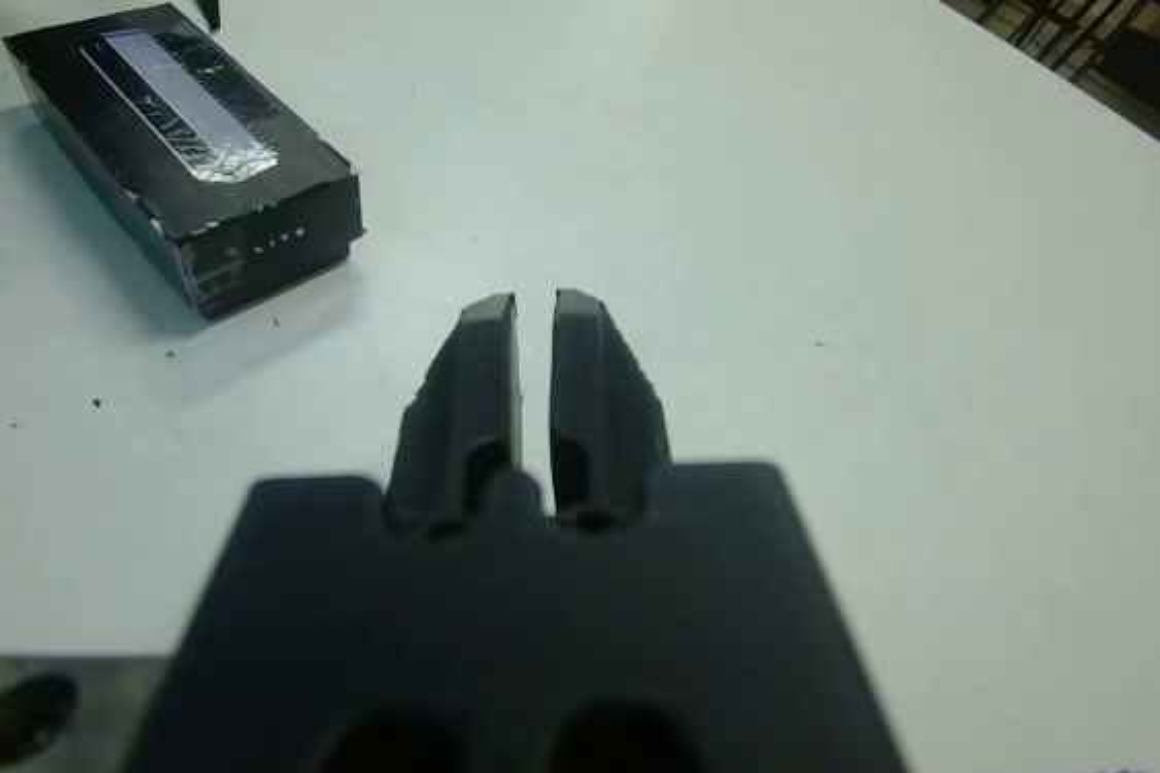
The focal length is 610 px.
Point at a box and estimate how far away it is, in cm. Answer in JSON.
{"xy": [229, 192], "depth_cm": 16.7}
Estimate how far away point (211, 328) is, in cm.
17.9
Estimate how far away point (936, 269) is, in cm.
27.1
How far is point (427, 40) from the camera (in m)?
0.29
